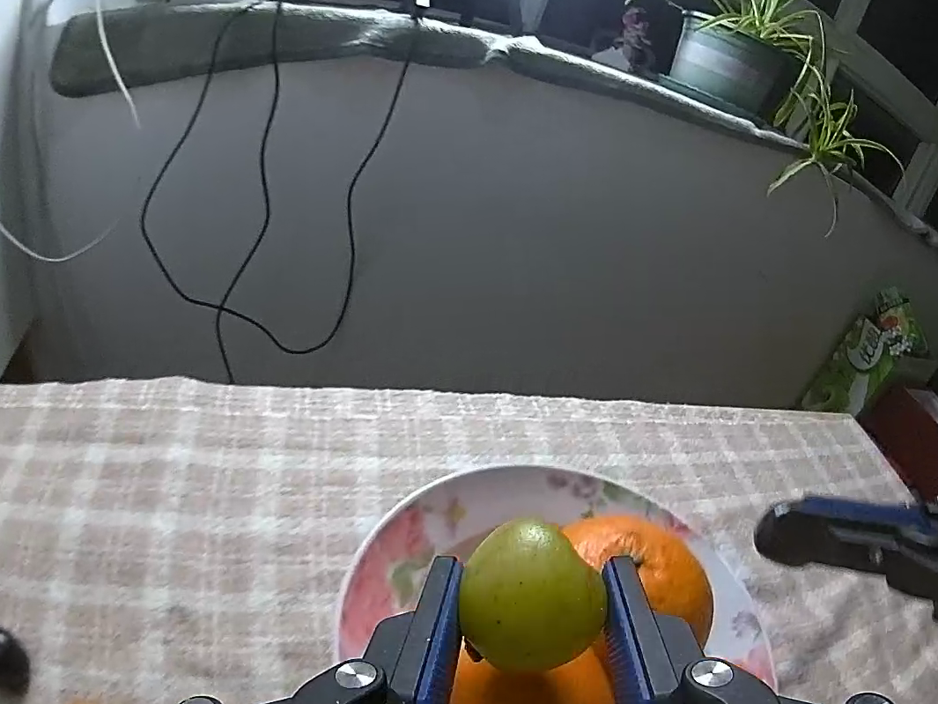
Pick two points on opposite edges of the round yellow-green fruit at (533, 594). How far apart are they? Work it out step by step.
Actual span ≈ 2.9 cm
Edge pixels: (475, 650), (577, 554)
Span in the image = √((577 − 475)² + (650 − 554)²) = 140 px
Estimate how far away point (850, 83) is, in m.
1.224
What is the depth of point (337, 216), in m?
0.466
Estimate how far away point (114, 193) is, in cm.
35.6
